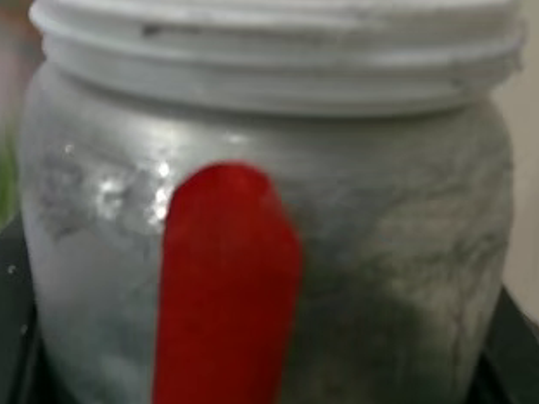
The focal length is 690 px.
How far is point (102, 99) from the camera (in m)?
0.059
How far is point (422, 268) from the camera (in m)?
0.057
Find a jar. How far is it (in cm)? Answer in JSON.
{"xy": [368, 151], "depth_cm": 5.6}
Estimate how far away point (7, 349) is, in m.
0.062
